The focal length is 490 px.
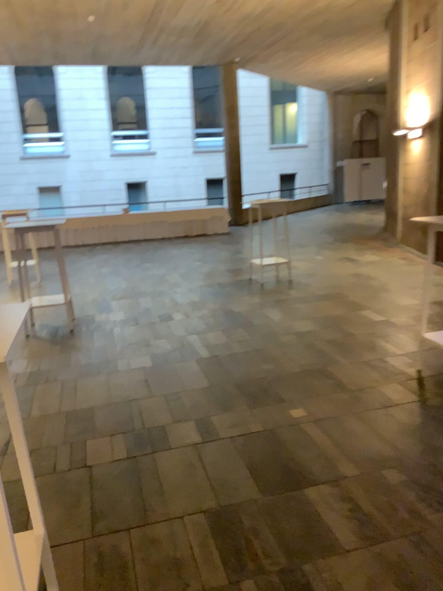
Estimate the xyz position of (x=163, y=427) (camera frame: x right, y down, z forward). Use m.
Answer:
(-0.36, 0.88, 3.13)

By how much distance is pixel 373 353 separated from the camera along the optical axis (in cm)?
412

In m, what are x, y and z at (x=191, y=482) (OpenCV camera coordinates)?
(-0.15, 1.01, 2.55)

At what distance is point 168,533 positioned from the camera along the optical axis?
220 centimetres

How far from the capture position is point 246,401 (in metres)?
3.42

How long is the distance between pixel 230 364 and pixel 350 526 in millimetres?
1993

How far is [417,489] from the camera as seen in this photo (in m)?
2.40

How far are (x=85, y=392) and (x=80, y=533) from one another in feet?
5.07

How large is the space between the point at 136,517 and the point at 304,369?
6.44 ft

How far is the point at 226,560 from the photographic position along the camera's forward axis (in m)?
2.03

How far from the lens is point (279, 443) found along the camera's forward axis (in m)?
2.88

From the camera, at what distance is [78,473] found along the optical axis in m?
2.65

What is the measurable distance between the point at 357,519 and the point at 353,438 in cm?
70

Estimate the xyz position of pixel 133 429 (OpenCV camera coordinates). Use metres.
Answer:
(-0.55, 0.90, 3.12)

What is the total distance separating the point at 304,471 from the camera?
8.53 feet

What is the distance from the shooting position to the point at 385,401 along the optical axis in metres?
3.29

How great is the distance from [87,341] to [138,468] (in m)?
2.27
